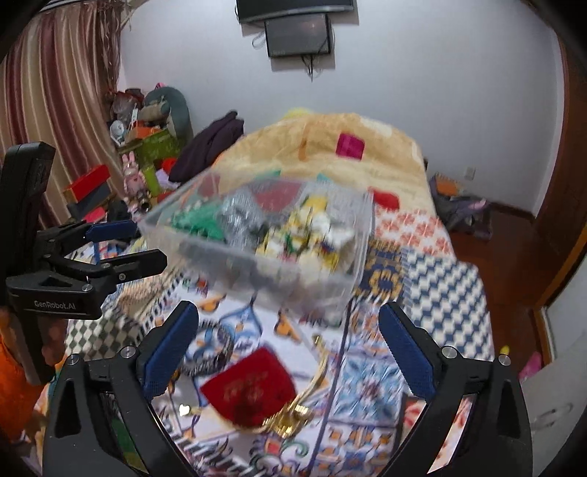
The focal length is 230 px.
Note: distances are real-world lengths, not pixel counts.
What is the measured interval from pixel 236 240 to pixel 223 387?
15.0cm

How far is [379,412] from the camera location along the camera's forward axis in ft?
0.471

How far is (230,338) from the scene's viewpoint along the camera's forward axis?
0.683ft

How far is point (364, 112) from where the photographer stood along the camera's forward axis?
4.009ft

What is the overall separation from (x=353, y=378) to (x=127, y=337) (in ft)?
0.814

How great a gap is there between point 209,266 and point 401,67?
151.2 cm

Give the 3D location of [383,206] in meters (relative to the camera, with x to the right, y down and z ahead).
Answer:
(0.220, -0.086, 0.483)

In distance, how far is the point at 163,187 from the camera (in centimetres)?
100.1

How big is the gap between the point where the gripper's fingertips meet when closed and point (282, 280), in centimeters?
6.9

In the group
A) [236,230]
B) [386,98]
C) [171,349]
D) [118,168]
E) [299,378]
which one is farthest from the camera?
[118,168]

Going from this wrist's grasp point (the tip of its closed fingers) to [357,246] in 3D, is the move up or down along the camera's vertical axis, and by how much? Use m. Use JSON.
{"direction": "up", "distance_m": 0.033}

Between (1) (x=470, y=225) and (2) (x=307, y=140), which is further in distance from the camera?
(1) (x=470, y=225)

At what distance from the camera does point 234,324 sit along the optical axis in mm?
221

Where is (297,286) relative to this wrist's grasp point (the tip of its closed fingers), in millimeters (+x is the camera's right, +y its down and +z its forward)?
(8, 0, 66)

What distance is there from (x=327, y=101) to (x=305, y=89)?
16.1 cm

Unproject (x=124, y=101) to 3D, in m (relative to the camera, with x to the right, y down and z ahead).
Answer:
(-1.421, -1.236, 1.299)

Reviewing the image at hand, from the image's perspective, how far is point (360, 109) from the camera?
3.984 feet

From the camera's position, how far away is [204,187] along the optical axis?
33.4 centimetres

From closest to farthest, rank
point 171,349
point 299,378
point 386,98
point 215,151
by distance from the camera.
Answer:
point 171,349 < point 299,378 < point 215,151 < point 386,98

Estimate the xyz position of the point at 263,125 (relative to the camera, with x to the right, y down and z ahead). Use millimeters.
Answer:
(-171, -851, 1475)

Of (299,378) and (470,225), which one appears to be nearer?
(299,378)

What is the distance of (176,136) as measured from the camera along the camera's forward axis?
1489mm

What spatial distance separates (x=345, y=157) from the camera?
0.632 metres

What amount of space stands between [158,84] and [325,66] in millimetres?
1384

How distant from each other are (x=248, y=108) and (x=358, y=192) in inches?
58.43

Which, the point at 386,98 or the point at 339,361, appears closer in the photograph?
the point at 339,361

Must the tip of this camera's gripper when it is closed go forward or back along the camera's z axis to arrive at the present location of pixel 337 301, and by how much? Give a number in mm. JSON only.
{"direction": "forward", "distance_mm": 64}
